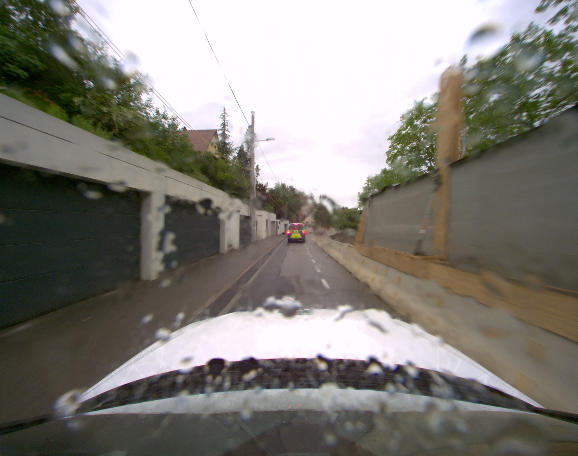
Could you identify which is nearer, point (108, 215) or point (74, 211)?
point (74, 211)

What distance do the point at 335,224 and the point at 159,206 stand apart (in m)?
70.7

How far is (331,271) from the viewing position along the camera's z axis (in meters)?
7.30

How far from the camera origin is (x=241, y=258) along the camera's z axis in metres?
9.70

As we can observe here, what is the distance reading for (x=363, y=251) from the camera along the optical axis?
6484mm

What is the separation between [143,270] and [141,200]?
5.81 feet

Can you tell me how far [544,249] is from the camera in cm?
213

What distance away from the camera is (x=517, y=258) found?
2384mm

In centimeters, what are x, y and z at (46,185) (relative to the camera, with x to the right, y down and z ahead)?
(-388, -64, 341)

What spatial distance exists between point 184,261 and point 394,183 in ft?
23.6

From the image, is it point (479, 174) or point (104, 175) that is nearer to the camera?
point (479, 174)

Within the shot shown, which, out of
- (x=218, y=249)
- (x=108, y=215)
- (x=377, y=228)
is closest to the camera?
(x=108, y=215)

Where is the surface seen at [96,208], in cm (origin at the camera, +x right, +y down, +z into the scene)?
(-385, -36, 424)

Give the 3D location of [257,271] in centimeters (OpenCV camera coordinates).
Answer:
(-119, 150, 731)

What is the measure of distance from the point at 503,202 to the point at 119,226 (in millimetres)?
6801

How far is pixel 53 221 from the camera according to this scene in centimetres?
352

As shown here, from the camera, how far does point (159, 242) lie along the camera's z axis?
582cm

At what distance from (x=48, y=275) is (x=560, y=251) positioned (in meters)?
6.59

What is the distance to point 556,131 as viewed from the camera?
2.07 m

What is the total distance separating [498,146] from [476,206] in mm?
764

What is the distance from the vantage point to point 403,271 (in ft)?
13.4

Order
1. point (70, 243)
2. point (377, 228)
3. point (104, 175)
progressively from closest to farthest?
point (70, 243), point (104, 175), point (377, 228)

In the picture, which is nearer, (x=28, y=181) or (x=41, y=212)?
(x=28, y=181)
